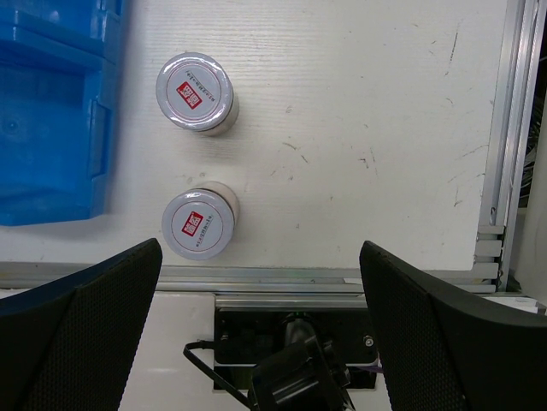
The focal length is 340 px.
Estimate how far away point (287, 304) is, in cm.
40.5
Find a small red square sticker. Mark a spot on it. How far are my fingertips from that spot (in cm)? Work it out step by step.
Where the fingertips would meet: at (259, 248), depth ≈ 14.9 cm
Small red square sticker: at (185, 90), depth ≈ 26.9 cm
Ahead = object depth - fingertip depth = 26.9 - 14.9 = 12.0 cm
Right of the fingertips ≈ -6.5 cm
Down from the fingertips ≈ -11.4 cm
Straight-line distance = sqrt(ahead^2 + right^2 + down^2) = sqrt(12.0^2 + (-6.5)^2 + (-11.4)^2) = 17.8 cm
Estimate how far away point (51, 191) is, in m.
0.37
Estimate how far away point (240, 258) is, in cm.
39.3
